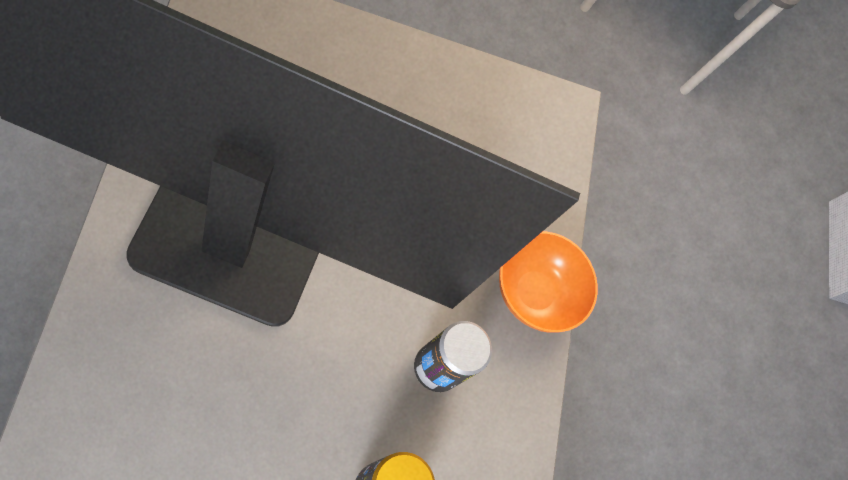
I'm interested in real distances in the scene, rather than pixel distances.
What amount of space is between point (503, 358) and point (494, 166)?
480mm

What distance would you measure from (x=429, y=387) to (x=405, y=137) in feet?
1.494

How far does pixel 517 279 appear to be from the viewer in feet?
3.887

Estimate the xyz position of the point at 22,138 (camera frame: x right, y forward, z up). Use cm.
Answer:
(-89.6, 188.5, 22.7)

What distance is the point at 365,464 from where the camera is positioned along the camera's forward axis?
1.043m

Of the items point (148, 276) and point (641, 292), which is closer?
point (148, 276)

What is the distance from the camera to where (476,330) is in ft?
3.323

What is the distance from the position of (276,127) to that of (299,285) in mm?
348

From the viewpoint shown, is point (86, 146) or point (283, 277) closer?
point (86, 146)

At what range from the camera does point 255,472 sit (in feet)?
3.294

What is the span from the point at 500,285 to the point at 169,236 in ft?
1.419

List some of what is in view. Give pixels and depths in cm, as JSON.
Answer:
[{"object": "bowl", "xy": [549, 284], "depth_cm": 119.7}]

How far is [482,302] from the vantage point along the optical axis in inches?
45.76

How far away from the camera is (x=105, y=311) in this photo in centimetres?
101.9

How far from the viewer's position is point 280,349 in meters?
1.062

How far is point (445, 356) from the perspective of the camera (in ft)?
3.253

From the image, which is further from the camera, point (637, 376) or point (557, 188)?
point (637, 376)

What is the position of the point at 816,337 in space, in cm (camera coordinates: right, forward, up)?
(107.2, 230.8, -26.6)
